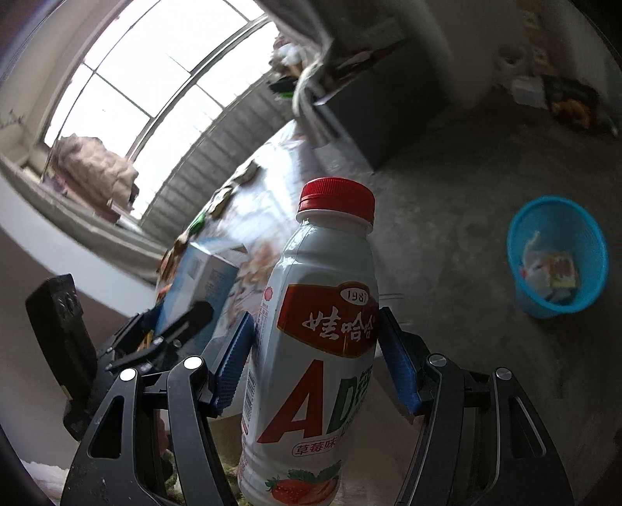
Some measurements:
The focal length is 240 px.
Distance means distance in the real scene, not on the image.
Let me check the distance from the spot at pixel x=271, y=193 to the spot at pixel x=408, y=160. 73.0 cm
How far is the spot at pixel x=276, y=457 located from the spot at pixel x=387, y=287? 69.9 cm
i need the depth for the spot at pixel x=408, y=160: 91.7 cm
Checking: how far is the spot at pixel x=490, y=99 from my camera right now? 75.9 cm
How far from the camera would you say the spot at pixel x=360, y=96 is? 74.7 cm
